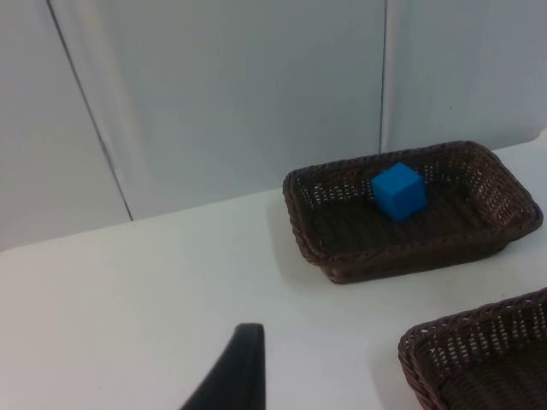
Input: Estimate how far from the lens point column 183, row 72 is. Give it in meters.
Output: 0.665
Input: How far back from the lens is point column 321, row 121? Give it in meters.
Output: 0.762
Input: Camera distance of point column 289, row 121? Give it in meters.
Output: 0.748
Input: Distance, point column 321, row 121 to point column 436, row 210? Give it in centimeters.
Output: 20.5
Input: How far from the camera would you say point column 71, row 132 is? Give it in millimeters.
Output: 679
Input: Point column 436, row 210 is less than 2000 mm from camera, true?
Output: yes
